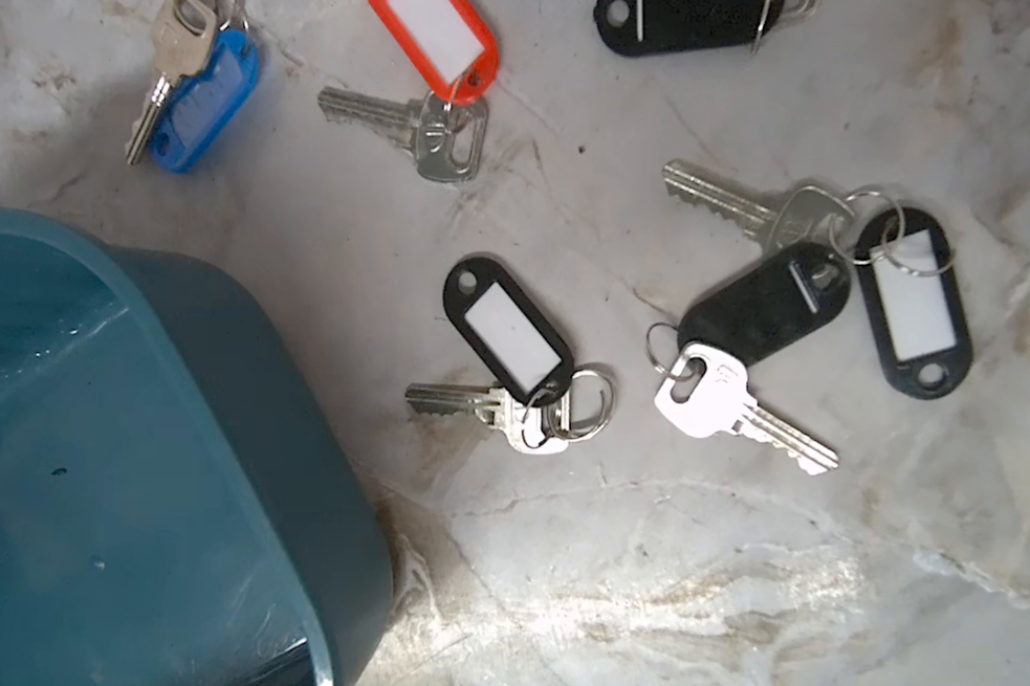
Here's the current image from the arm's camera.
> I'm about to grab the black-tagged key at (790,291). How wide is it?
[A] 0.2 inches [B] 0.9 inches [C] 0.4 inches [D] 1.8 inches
B
